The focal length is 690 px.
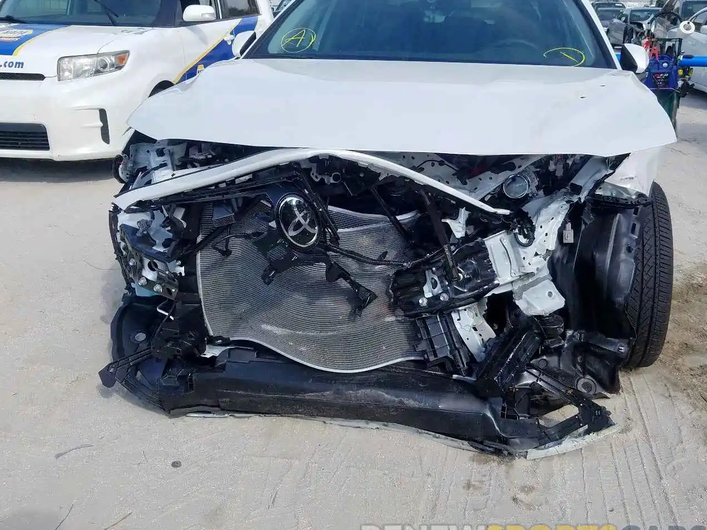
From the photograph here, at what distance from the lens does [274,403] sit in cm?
260

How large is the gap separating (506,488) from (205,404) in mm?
1165

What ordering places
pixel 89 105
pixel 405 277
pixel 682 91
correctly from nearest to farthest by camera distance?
pixel 405 277 < pixel 89 105 < pixel 682 91

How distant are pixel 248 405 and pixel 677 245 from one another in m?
3.30

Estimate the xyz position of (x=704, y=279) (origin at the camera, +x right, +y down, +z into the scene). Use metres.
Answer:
(2.11, 0.09, 4.08)

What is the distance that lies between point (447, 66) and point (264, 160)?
121cm

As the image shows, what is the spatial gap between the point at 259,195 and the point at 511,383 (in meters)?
1.12

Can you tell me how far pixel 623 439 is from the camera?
2.69m

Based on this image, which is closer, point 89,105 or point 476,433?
point 476,433

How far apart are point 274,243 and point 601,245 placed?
48.8 inches

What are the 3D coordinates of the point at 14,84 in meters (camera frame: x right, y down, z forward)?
(-2.67, -1.42, 5.47)

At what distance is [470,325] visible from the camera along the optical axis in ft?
8.32

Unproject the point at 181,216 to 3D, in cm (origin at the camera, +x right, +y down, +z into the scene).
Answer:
(-63, -18, 253)

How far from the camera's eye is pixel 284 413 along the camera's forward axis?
104 inches

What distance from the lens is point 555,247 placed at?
98.9 inches

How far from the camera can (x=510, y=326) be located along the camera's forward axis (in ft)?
8.36

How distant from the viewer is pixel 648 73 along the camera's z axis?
704cm

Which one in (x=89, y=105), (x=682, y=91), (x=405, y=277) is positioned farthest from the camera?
(x=682, y=91)

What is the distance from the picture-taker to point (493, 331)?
8.60 ft

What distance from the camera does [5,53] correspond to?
5535mm

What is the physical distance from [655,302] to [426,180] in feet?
3.87

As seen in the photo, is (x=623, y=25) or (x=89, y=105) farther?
(x=623, y=25)

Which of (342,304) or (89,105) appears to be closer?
(342,304)
